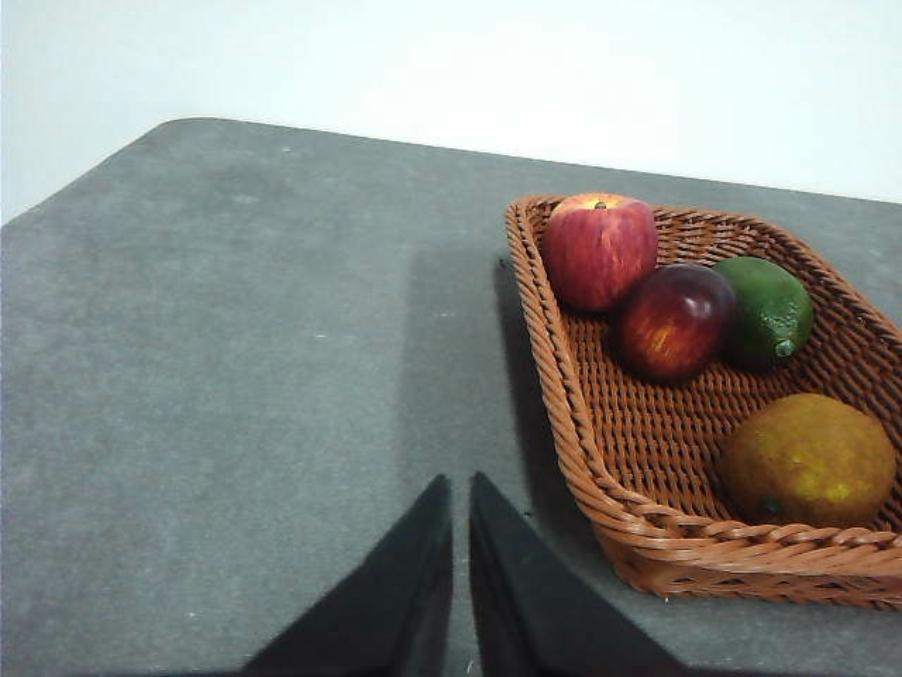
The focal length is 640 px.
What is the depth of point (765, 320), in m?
0.349
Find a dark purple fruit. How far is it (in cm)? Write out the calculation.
Pixel: (674, 319)
Edge pixels: (631, 370), (718, 272)
Apparent span = sqrt((718 - 631)^2 + (370 - 272)^2) = 131 px
Real span: about 7.0 cm
Distance = focal length * real span / apparent span = 640 * 7.0 / 131 = 34.2 cm
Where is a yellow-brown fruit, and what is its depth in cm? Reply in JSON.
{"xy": [805, 460], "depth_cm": 25.0}
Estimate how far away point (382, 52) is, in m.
0.667
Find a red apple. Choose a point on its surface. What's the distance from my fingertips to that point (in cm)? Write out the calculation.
Where the fingertips would meet: pixel (467, 493), depth: about 12.3 cm
Red apple: pixel (599, 250), depth: about 37.0 cm
Forward = object depth - fingertip depth = 37.0 - 12.3 = 24.7 cm
Right of the fingertips: about 7.9 cm
Down from the fingertips: about -8.1 cm
Straight-line distance = sqrt(forward^2 + right^2 + down^2) = sqrt(24.7^2 + 7.9^2 + (-8.1)^2) = 27.2 cm
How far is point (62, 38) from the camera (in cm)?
63.5
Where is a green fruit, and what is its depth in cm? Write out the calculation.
Pixel: (768, 310)
Edge pixels: (737, 316), (811, 302)
Apparent span = sqrt((811 - 737)^2 + (316 - 302)^2) = 75 px
Real span: about 4.2 cm
Distance = focal length * real span / apparent span = 640 * 4.2 / 75 = 35.8 cm
